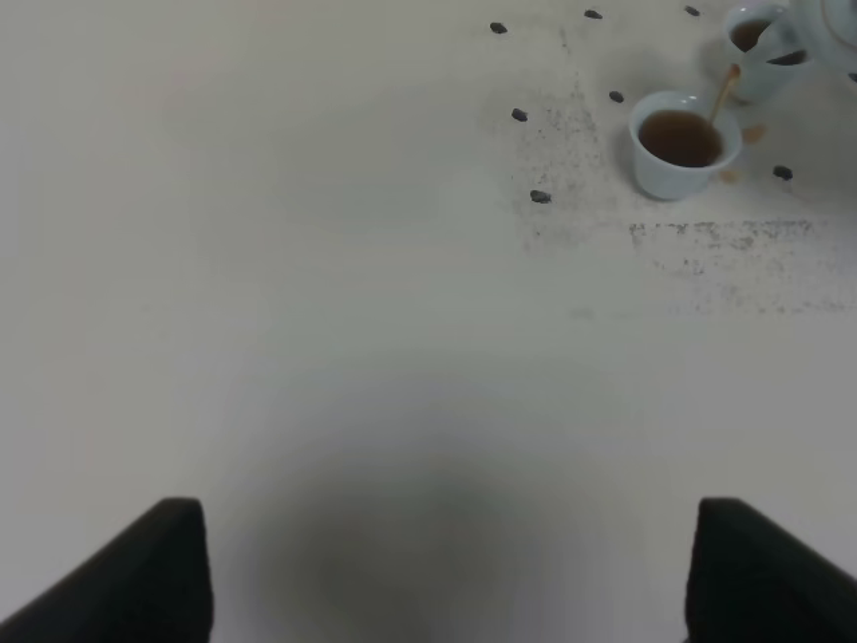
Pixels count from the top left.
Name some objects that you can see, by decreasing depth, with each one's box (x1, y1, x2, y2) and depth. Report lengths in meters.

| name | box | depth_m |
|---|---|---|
| white cup | [723, 4, 813, 103] | 0.456 |
| white cup | [629, 91, 742, 200] | 0.412 |

